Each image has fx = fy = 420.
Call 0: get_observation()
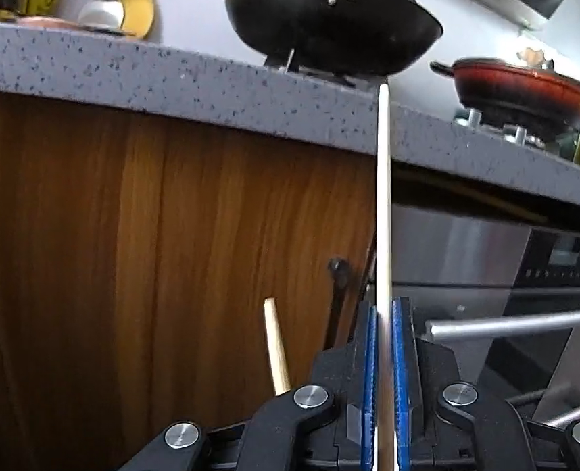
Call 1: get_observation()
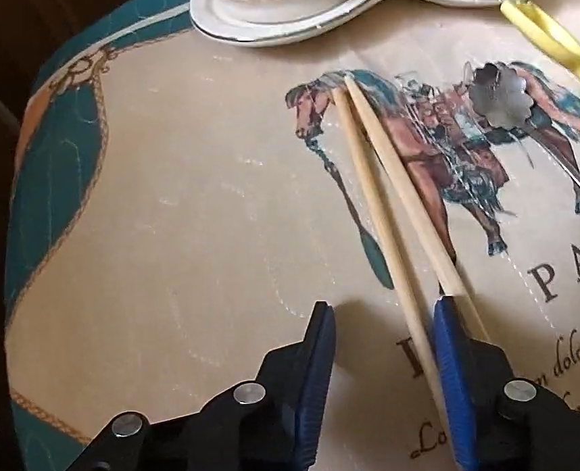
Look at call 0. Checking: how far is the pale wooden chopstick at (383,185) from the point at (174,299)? Somewhere around 23.0 centimetres.
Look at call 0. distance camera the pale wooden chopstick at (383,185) Approximately 14.8 centimetres.
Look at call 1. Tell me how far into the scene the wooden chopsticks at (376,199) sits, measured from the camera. Depth: 14.3 centimetres.
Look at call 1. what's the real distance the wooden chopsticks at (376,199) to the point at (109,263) Approximately 10.8 centimetres.
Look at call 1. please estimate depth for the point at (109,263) Somewhere near 15.8 centimetres.
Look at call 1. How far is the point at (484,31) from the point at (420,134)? That's roughly 7.1 centimetres.
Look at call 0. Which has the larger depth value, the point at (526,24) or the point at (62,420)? The point at (526,24) is the farther one.
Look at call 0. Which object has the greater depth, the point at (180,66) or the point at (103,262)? Farther: the point at (103,262)
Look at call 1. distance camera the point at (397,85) Somewhere near 16.1 centimetres.
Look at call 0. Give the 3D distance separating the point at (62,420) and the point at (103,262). Somewhere around 17.5 centimetres.
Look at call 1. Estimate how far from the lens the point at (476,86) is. Maybe 14.6 centimetres.
